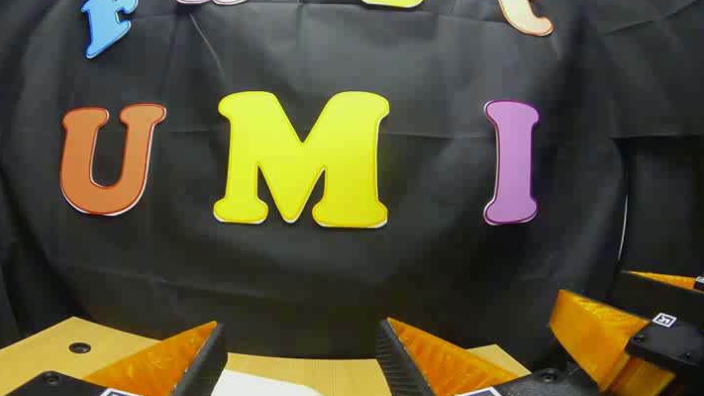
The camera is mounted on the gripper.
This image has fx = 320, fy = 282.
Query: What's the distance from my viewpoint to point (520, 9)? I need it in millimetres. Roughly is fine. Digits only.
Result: 741
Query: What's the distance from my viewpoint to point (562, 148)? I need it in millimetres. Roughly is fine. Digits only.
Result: 725
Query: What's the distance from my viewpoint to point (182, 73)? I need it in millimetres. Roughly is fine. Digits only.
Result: 587
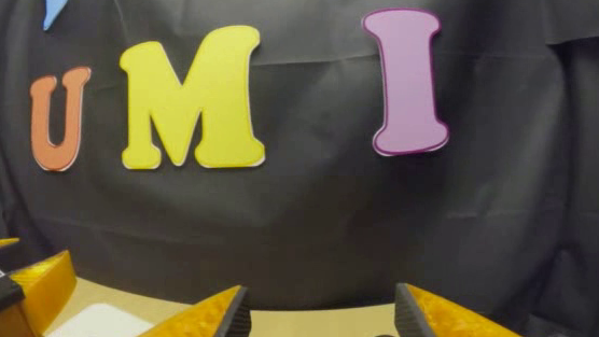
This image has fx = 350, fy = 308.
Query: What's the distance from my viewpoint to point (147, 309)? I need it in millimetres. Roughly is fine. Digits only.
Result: 692
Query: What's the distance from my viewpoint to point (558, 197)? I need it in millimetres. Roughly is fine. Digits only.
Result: 761
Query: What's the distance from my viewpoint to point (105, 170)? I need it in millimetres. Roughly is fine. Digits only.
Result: 785
